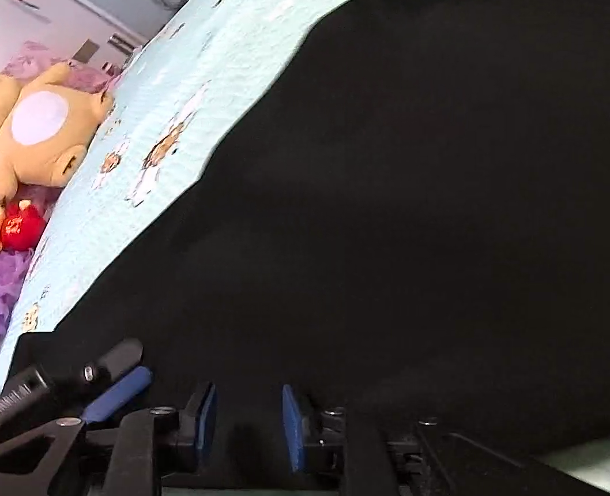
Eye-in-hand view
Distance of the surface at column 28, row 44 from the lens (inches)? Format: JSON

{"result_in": 59.3}

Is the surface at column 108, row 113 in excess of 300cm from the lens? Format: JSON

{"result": false}

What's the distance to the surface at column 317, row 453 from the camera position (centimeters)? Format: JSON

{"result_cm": 8.6}

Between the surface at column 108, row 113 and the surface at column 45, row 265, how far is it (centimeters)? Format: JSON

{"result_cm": 69.6}

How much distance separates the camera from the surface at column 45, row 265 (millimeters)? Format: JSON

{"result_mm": 803}

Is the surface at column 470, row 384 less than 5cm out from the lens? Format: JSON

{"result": false}

